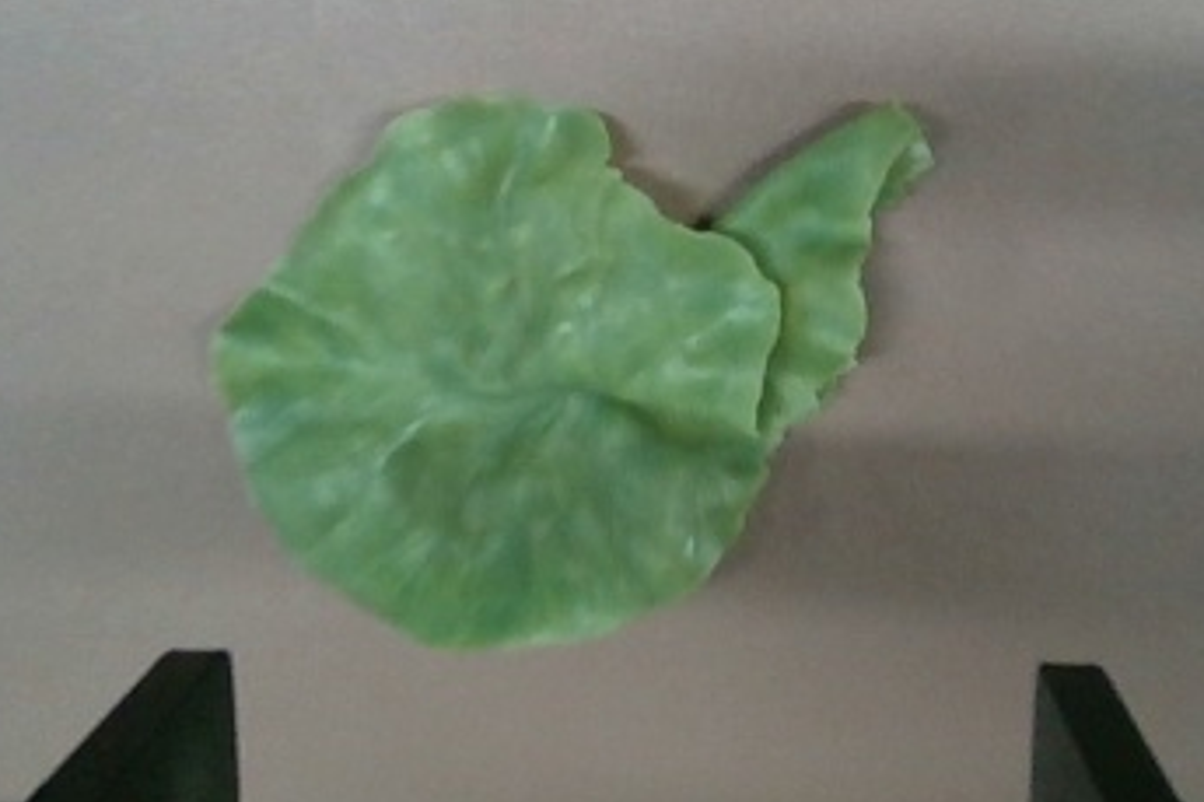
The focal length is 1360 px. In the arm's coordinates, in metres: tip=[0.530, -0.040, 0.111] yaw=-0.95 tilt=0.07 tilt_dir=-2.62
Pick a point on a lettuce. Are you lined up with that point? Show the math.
Lettuce: pixel (519, 432)
Where the gripper would land: (672, 451)
Gap right in the image: about -0.031 m
Gap up in the image: about 0.004 m
Image right, in the arm's axes = (cos(yaw), sin(yaw)) = (cos(-0.95), sin(-0.95)) = (0.582, -0.813)
Image up, in the arm's axes = (-sin(yaw), cos(yaw)) = (0.813, 0.582)
Move = gap right * image right + gap up * image up = -0.031 * (0.582, -0.813) + 0.004 * (0.813, 0.582) = (-0.015, 0.028) m
Target = tip + move = (0.530, -0.040) + (-0.015, 0.028) = (0.515, -0.012) m
Distance to move = sqrt((-0.015)^2 + 0.028^2) = 0.032 m
Lined up (within 0.02 m)? 0.032 >= 0.02, so no
